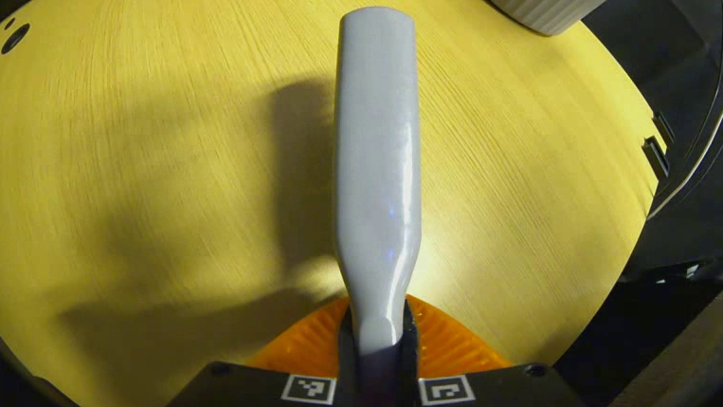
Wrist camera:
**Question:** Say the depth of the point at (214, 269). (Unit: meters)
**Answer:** 0.163m

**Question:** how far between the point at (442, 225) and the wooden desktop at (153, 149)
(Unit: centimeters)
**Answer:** 20.5cm

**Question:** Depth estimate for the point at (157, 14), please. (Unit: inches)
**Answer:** 6.8in

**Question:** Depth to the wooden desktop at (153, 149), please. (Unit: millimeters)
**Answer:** 162mm

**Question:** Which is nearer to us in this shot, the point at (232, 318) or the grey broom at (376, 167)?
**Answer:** the grey broom at (376, 167)

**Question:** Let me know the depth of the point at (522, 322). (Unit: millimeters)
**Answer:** 211mm

